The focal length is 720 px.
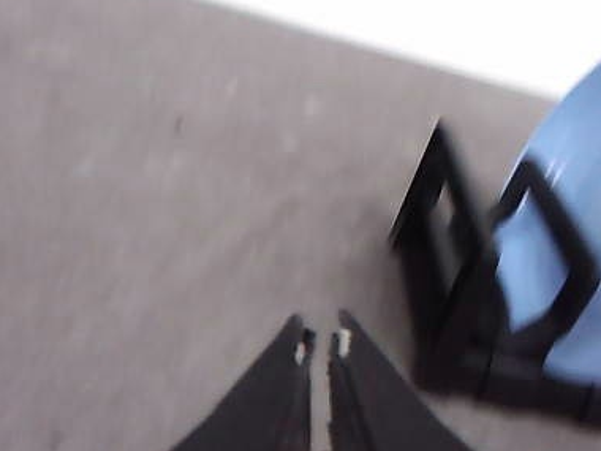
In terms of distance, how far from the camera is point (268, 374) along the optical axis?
0.103 meters

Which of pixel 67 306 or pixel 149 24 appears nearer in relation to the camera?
pixel 67 306

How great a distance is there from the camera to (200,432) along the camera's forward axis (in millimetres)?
88

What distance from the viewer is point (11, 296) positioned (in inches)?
12.05

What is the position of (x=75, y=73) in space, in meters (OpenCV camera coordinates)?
(-0.154, -0.104, 0.489)

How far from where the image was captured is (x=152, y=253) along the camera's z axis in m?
0.353

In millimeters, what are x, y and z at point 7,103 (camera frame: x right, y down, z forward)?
(-175, -73, 432)

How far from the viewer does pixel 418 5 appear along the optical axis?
2.300ft

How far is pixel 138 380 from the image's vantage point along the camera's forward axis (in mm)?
288

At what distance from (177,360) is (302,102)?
0.993 feet

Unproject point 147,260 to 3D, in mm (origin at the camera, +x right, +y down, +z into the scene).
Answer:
(-73, 16, 349)

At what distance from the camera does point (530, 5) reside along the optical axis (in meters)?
0.699

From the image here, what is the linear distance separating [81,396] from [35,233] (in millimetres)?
99

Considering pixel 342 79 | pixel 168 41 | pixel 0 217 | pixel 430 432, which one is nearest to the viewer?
pixel 430 432

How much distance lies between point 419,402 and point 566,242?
0.257 m

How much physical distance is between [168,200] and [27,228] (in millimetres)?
77

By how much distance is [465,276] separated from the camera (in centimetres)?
30.0

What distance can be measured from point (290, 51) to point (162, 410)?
433 millimetres

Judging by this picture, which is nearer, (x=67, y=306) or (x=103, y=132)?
(x=67, y=306)

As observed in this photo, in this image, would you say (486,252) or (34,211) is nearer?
(486,252)

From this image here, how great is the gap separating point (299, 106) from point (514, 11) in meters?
0.293

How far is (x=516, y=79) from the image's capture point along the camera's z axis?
74.5 cm

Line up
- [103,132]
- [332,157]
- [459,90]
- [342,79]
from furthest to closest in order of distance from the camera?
[459,90] > [342,79] > [332,157] > [103,132]
